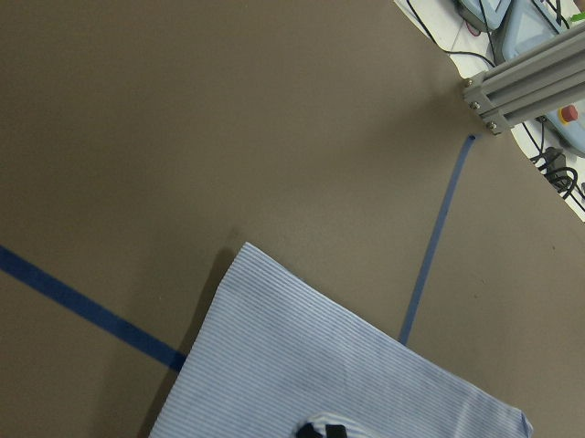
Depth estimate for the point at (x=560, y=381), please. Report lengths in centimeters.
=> Somewhere near 46.9 cm.
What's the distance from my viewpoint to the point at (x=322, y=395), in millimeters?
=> The point at (x=322, y=395) sits about 300 mm away.
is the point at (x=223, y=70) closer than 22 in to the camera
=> Yep
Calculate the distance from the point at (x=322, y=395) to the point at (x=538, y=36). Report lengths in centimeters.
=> I'd say 79.7 cm.
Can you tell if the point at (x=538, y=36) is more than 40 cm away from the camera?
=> Yep
